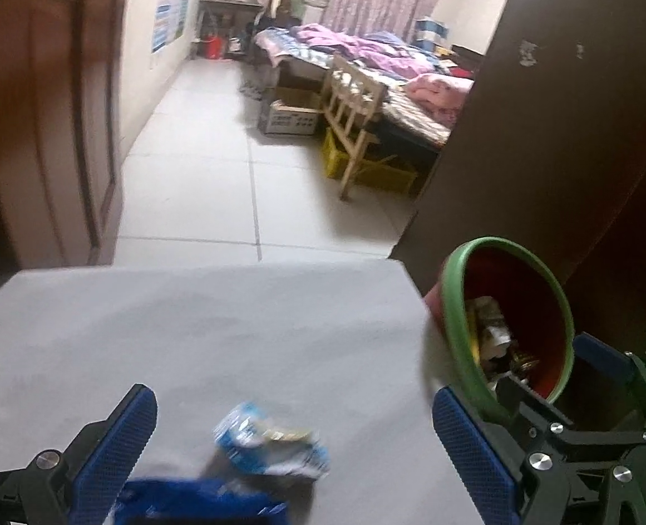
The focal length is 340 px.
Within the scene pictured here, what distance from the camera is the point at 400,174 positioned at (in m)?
1.57

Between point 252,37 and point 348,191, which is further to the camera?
point 252,37

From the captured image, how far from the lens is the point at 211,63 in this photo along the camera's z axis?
2.83 metres

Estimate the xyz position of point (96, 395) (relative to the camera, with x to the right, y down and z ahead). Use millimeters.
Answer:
(-188, 109, 223)

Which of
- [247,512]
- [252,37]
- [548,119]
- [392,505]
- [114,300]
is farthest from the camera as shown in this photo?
[252,37]

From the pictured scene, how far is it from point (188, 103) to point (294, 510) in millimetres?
2222

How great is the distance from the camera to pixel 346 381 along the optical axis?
314mm

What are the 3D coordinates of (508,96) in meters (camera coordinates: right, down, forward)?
(0.451, -0.405, 0.663)

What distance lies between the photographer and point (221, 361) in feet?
0.95

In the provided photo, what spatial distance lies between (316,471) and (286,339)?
0.469ft

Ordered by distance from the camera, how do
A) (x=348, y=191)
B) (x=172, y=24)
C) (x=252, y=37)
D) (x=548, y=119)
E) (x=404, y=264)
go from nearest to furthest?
(x=548, y=119), (x=404, y=264), (x=348, y=191), (x=172, y=24), (x=252, y=37)

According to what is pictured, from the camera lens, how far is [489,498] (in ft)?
0.21

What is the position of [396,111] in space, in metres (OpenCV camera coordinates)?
(0.296, -0.599, 1.237)

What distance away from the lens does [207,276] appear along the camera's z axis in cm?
35.5

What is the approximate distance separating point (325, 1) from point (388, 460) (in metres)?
4.21

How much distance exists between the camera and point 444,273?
372mm

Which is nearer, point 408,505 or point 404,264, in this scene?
point 408,505

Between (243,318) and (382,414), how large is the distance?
16.6cm

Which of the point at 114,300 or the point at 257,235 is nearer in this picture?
the point at 114,300

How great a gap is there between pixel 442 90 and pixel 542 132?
1047 mm

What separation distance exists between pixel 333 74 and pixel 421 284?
1.28 m

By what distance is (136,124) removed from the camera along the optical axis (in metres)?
1.39

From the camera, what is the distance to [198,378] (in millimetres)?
270
